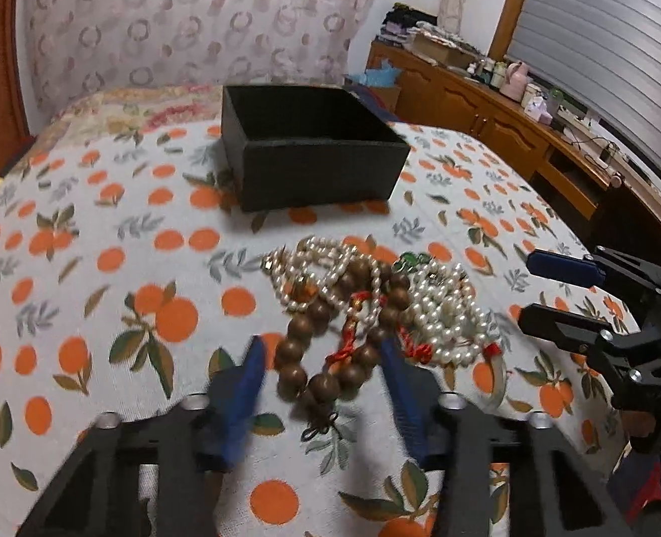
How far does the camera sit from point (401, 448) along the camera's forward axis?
132 mm

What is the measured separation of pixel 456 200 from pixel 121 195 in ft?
1.02

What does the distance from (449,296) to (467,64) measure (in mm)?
1925

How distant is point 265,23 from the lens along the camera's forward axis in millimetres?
1475

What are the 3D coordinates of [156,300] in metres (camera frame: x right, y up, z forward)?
(-0.098, -0.018, 0.153)

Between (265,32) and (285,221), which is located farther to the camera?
(265,32)

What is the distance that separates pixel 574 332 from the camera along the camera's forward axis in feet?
0.37

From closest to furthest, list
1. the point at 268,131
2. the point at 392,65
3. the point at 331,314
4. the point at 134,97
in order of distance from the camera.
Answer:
the point at 331,314
the point at 268,131
the point at 134,97
the point at 392,65

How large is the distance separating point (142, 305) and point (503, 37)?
2.27 meters

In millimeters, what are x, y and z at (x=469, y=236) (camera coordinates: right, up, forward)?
(125, 28, 257)

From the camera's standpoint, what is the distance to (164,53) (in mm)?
1347

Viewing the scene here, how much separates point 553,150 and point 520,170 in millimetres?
202

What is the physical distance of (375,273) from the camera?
0.590 feet

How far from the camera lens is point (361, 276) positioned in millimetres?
181

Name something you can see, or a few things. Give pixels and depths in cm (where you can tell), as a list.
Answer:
- orange-print sheet [74,276]: 14.6 cm
- black box [310,151]: 19.1 cm
- wooden bead bracelet [325,341]

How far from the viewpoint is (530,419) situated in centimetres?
6.5

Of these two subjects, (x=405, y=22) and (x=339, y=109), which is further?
(x=405, y=22)

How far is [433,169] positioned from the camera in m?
0.33
